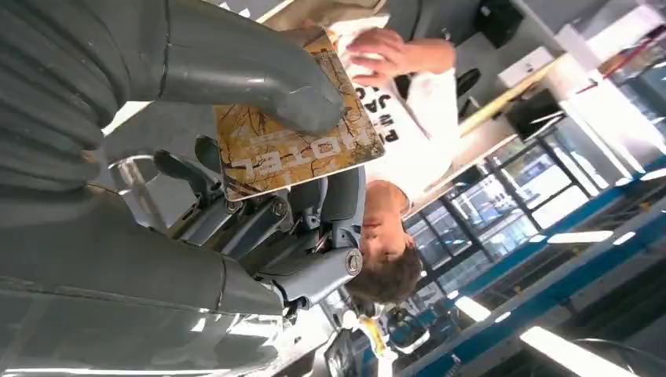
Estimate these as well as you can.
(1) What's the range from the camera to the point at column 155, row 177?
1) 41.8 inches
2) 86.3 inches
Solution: 2)
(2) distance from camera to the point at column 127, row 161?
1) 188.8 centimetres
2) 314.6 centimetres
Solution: 1)
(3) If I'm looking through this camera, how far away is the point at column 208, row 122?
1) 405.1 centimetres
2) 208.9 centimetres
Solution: 2)
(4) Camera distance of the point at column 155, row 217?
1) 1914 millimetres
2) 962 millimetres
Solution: 1)
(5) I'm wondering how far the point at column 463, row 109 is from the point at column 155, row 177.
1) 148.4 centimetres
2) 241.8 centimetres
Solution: 2)
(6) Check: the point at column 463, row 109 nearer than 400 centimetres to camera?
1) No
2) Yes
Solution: 2)
